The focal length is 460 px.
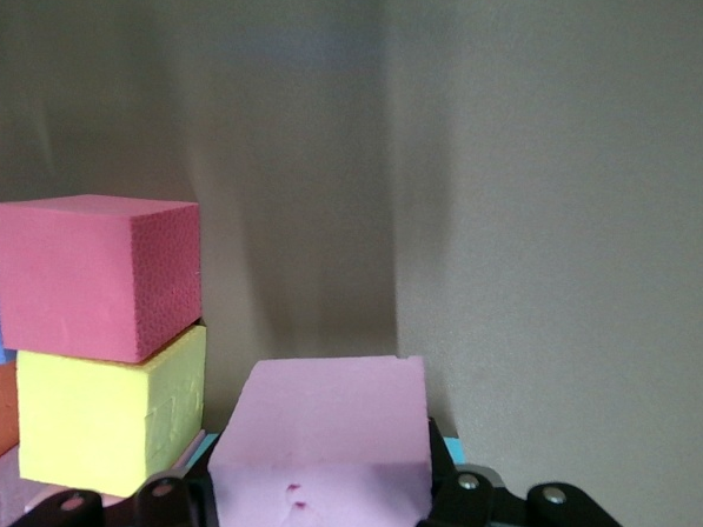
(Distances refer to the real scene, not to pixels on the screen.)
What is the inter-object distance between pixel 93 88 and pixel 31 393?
14.4cm

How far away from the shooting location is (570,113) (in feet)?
0.668

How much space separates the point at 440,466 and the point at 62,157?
0.231 meters

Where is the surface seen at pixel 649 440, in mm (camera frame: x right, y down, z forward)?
(155, 92, 230)

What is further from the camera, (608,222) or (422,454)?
(608,222)

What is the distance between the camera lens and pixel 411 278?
0.742ft

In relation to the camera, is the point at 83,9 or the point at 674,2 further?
the point at 83,9

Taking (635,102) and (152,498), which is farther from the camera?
(635,102)

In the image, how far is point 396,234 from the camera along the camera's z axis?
223 mm

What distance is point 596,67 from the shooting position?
0.652 ft

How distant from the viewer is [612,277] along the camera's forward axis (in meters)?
0.216

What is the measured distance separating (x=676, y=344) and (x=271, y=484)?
208 mm

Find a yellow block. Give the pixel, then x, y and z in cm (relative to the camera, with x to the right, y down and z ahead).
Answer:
(112,419), at (-10.0, 6.5, 19.1)

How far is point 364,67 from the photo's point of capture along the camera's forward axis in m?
0.209

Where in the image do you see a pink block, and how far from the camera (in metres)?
(324, 449), 0.121 metres

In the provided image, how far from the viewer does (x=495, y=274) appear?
0.222 m

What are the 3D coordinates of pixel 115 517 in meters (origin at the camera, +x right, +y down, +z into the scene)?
(-0.056, 0.061, 0.108)

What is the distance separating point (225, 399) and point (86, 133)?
155mm

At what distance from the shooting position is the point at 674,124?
200 mm
